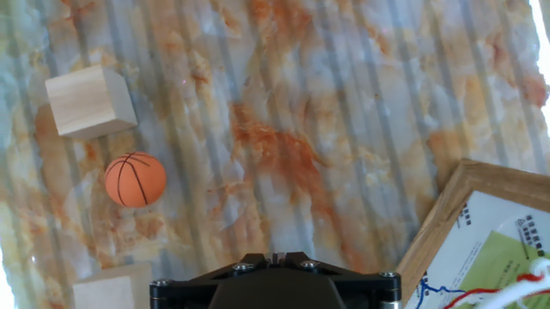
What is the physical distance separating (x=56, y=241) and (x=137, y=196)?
0.457 feet

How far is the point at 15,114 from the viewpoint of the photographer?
458 millimetres

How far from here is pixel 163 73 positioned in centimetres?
45.5

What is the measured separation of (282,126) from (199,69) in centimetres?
11.7

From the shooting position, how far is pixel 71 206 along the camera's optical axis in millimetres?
453

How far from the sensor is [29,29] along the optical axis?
0.460 metres

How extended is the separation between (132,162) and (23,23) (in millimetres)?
235

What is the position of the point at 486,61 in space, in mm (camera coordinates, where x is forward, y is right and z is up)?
(447, 239, 113)

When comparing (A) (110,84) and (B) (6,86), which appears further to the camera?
(B) (6,86)

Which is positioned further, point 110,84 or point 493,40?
point 493,40

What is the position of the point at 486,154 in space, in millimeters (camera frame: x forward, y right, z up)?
(445, 238, 6)

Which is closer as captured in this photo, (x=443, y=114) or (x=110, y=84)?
(x=110, y=84)

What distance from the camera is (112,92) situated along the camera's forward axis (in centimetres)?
40.2

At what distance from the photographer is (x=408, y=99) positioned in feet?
1.471

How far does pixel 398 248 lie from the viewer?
445 millimetres

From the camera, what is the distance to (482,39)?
448mm

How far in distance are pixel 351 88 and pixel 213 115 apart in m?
0.164

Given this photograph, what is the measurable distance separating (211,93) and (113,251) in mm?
216

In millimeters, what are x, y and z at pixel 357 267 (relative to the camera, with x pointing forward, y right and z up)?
(445, 90, -123)

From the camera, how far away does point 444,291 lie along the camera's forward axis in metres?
0.386

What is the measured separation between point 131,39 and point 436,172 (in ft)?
1.270
